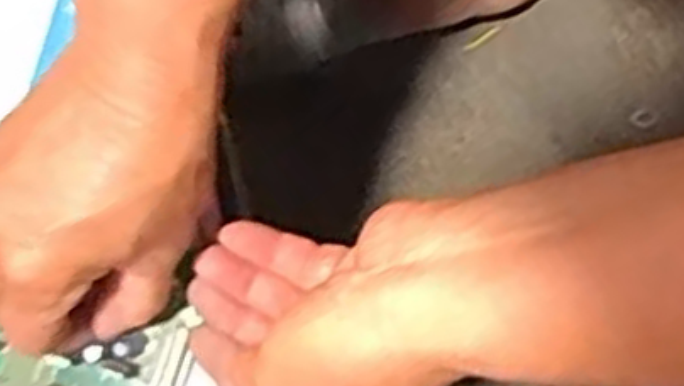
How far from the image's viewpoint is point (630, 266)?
0.297m

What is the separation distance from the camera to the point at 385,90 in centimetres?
74.8

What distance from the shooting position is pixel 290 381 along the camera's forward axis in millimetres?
347

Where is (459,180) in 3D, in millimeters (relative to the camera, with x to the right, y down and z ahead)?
(77, -8, 735)

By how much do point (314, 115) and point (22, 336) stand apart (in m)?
0.400

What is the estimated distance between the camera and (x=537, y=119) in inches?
28.97

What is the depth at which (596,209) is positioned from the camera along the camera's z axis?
312 mm

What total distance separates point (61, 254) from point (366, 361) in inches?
3.97

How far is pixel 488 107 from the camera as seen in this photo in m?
0.736

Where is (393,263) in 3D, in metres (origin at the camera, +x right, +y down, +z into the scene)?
(0.015, 0.021, 0.336)

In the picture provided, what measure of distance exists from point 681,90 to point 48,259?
52.0 centimetres

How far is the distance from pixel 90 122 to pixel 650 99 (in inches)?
19.08

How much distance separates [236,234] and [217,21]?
10.3cm

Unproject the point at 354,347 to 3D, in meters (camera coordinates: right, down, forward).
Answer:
(0.004, 0.046, 0.330)

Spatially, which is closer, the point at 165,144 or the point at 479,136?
the point at 165,144

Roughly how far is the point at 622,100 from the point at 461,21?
0.400 feet

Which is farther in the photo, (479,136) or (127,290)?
(479,136)

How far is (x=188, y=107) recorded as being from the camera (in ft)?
1.148

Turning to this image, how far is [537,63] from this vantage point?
0.740 metres

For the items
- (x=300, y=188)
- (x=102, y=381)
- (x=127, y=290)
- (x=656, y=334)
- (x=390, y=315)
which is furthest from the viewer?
(x=300, y=188)

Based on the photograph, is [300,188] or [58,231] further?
[300,188]

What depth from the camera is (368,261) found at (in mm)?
341

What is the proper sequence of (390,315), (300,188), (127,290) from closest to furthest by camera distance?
(390,315) → (127,290) → (300,188)
